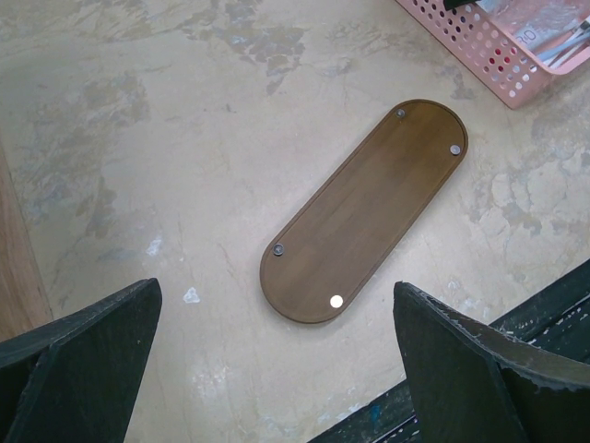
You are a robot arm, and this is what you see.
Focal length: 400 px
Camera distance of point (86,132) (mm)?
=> roughly 479 millimetres
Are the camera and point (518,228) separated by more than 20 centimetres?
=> yes
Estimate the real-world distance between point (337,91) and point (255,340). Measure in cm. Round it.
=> roughly 32 centimetres
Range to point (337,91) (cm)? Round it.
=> roughly 51 centimetres
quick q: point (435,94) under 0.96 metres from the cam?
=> yes
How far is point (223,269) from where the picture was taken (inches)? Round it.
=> roughly 17 inches
